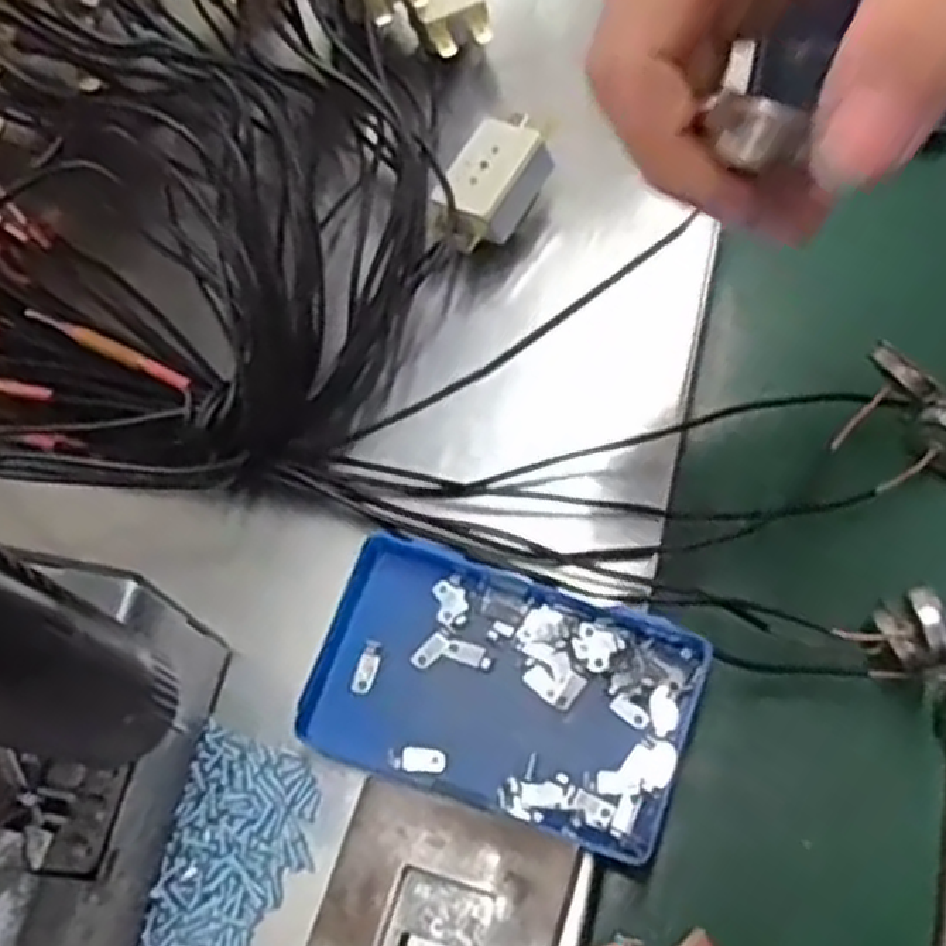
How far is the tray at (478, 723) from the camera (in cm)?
34.6
